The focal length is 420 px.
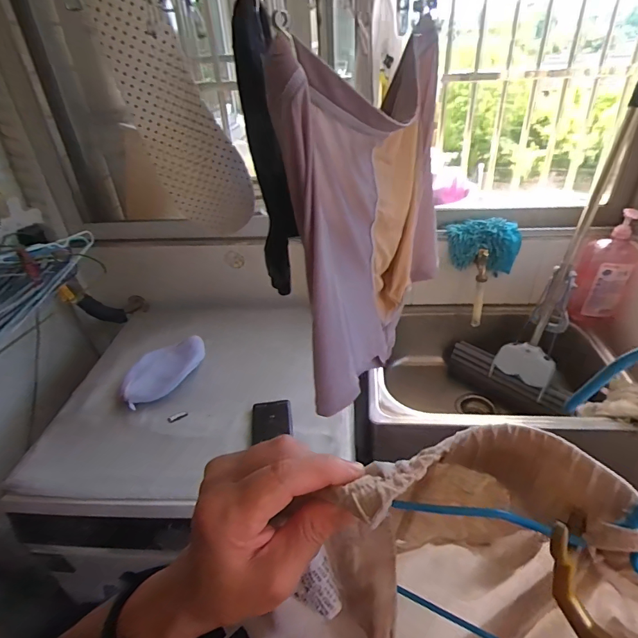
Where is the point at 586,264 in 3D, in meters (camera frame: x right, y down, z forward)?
(0.667, -0.135, 1.038)

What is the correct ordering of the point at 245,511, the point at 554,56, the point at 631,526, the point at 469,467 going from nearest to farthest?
the point at 631,526, the point at 245,511, the point at 469,467, the point at 554,56

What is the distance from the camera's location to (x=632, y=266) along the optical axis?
3.202 feet

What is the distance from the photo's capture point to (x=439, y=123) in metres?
1.424

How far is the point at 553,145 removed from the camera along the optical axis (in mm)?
1469

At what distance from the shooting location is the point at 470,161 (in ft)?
4.951

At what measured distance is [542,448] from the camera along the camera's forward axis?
194 mm

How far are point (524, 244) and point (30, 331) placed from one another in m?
1.117

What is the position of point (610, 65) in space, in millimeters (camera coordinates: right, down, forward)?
(938, -818, 1340)

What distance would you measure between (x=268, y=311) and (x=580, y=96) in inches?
49.72

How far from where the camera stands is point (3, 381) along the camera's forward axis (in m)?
0.771

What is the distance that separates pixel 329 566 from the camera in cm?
24.9

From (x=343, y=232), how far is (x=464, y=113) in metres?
1.295

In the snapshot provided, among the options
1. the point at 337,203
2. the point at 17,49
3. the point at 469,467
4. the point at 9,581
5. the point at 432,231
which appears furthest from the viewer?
the point at 9,581

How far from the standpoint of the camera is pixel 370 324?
492 mm

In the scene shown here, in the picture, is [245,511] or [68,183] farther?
[68,183]

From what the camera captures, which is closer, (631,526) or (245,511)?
(631,526)

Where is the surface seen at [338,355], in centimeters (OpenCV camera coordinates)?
(1.8, 3.4, 38.7)

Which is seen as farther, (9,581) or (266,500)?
(9,581)

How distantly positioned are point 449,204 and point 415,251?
0.894 m

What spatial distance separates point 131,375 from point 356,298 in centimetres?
62.4

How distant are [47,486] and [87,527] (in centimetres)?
10.7

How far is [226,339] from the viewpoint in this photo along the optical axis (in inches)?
45.98
